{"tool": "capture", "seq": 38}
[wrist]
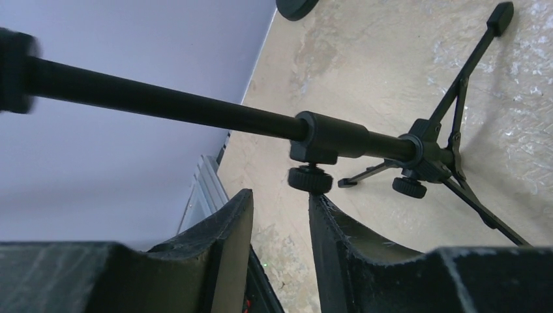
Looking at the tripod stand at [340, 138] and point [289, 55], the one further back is point [289, 55].
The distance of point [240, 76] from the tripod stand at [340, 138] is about 47.5 cm.
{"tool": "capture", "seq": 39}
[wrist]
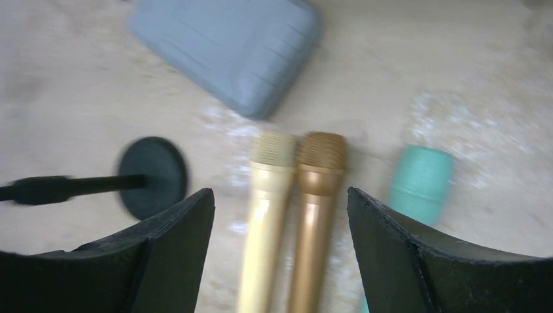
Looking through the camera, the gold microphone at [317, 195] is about 25.2 cm away.
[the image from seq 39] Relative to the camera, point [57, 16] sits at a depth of 41.7 cm.
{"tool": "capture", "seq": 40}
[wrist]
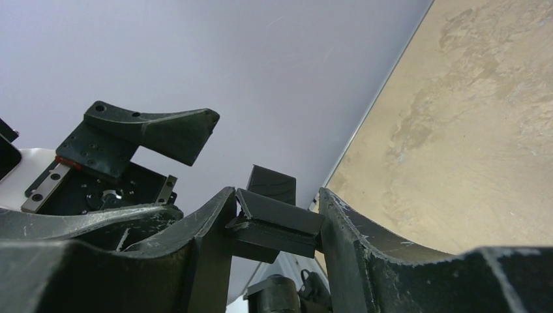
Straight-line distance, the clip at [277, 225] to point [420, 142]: 42.1 cm.
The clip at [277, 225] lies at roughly 11.7 cm from the camera.
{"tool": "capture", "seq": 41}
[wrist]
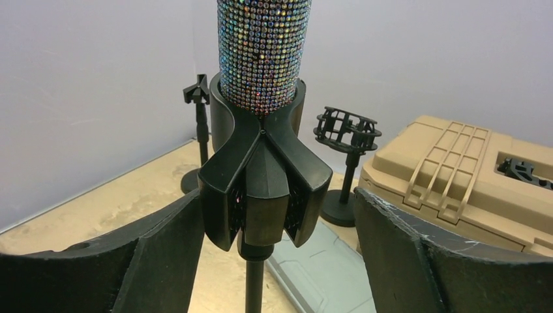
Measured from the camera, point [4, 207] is 51.5 cm away.
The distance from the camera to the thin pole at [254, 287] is 17.9 cm.
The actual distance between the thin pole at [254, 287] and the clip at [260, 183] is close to 10.7 cm.
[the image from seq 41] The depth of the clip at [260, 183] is 10.0 cm.
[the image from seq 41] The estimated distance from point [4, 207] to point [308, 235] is 65.9 cm.
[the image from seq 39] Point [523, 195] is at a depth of 23.4 cm.
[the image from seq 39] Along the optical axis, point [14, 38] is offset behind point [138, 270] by 37.9 cm.
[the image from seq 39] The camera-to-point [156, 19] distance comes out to 29.7 cm.
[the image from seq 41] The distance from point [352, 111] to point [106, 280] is 66.5 cm.
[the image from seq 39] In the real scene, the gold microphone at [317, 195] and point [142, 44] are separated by 30.2 cm, point to point.
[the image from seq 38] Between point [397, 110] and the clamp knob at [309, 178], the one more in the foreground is the clamp knob at [309, 178].
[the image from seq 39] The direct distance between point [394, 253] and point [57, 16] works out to 55.1 cm.
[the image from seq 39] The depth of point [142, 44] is 36.5 cm.
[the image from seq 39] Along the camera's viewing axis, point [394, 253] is 9.0 cm out.
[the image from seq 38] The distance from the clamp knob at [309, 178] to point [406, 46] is 20.5 cm.
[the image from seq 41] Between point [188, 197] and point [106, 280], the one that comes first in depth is point [106, 280].
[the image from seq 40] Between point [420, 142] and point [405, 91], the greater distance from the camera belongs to point [405, 91].
